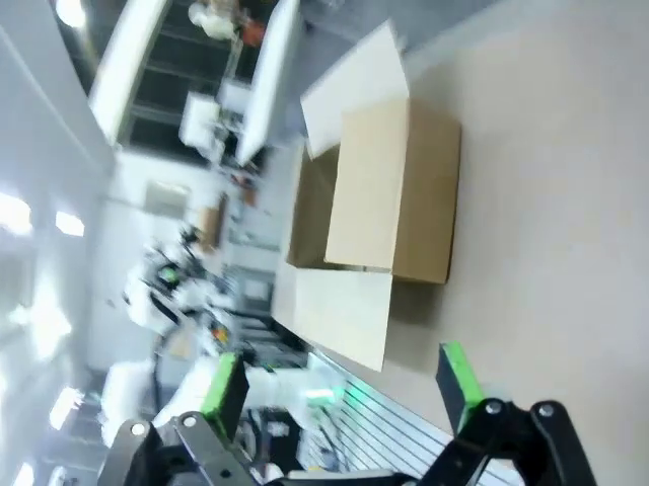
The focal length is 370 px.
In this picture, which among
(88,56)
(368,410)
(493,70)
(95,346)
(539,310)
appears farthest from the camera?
(95,346)

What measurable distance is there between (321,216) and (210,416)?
70.5 centimetres

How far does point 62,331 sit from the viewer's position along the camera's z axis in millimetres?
3487

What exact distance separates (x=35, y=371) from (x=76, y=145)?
2.45 metres

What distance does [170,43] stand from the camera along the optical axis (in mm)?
4662

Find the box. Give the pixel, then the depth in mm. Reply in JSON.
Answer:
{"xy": [390, 193], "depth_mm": 471}

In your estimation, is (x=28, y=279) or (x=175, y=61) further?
(x=175, y=61)

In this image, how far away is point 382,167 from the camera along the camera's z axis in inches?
19.16

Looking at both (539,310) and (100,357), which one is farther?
(100,357)

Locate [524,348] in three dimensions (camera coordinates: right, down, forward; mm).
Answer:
(227, 111, 364)

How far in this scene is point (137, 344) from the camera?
191.94 inches

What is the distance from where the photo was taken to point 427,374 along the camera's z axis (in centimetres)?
50.5

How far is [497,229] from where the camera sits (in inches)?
17.01

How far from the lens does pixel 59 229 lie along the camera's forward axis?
322.5 cm

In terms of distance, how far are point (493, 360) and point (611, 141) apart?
0.959 feet

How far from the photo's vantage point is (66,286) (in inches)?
140.87

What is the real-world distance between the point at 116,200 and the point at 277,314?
4.76 m

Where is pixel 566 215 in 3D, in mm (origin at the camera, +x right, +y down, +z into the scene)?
(265, -40, 341)
